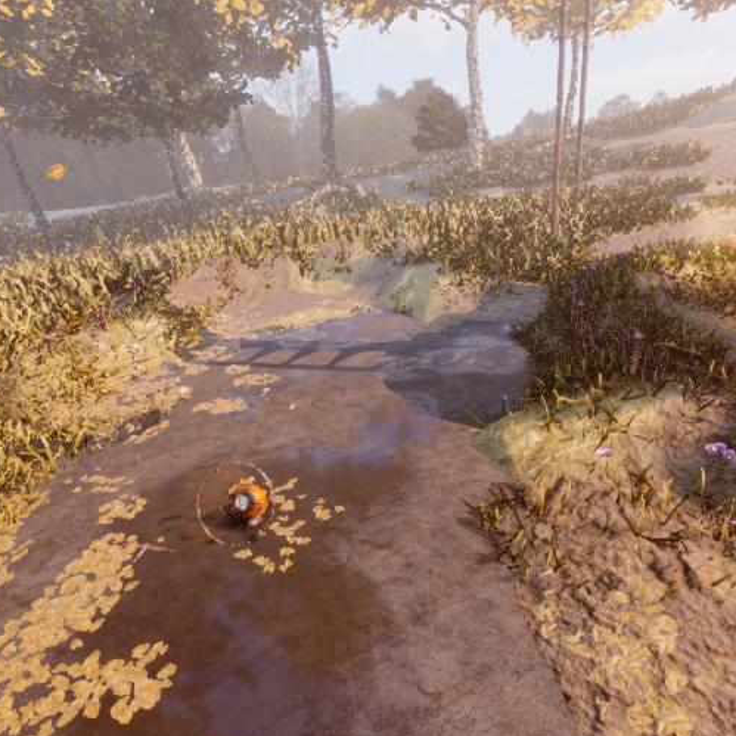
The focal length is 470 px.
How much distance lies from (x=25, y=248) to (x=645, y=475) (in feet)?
153

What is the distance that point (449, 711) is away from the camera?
3.47 meters

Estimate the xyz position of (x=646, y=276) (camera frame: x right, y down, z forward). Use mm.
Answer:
(6177, -1982, 10776)

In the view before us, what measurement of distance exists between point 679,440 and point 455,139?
4058 centimetres

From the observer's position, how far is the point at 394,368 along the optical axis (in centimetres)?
1069

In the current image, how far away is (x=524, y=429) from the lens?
6.84 metres

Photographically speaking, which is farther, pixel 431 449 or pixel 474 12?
pixel 474 12

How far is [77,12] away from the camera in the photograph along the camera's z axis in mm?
34248

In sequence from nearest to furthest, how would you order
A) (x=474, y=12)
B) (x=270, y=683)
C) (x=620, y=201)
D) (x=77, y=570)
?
(x=270, y=683)
(x=77, y=570)
(x=620, y=201)
(x=474, y=12)

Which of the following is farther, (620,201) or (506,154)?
(506,154)

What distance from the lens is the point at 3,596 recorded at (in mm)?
5121

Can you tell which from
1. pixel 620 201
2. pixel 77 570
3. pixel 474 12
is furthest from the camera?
pixel 474 12

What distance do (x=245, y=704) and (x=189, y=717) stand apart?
0.45 m

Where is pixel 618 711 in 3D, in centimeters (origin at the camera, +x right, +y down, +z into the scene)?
(182, 250, 329)

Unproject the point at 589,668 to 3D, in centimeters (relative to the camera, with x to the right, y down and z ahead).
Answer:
(175, 239, 361)

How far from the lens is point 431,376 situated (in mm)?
9945

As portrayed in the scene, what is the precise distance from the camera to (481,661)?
3.83 m

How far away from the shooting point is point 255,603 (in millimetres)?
4657

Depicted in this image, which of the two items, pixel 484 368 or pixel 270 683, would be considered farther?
pixel 484 368

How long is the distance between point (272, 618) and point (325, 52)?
157 ft

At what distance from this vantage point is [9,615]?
4.84 metres

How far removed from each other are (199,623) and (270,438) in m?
3.81

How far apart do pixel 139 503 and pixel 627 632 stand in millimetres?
6113
